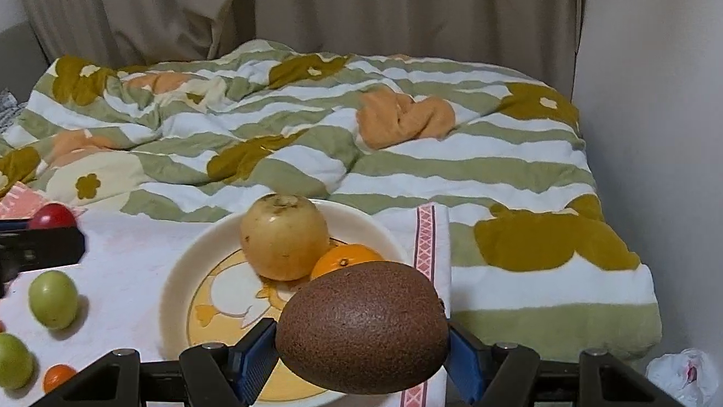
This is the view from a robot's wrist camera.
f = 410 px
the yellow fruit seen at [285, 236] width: 7.1cm.
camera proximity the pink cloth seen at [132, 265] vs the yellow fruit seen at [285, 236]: The yellow fruit.
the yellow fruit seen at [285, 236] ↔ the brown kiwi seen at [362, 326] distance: 19.6cm.
